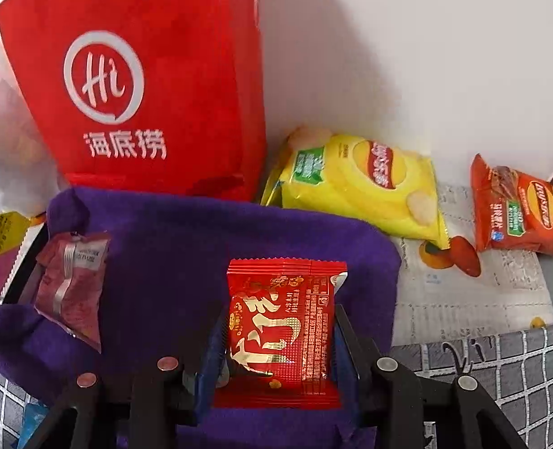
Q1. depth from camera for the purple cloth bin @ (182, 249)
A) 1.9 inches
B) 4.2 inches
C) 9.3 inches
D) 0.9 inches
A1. C)

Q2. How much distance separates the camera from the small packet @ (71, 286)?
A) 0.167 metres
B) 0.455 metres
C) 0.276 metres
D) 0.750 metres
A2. A)

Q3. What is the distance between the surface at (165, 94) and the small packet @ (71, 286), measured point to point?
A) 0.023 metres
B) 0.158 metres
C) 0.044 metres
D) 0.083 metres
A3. B)

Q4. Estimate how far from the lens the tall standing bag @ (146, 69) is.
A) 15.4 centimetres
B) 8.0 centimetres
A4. A)

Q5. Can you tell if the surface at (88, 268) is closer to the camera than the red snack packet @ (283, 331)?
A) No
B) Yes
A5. A)

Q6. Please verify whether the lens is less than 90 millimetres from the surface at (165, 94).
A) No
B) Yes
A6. A)

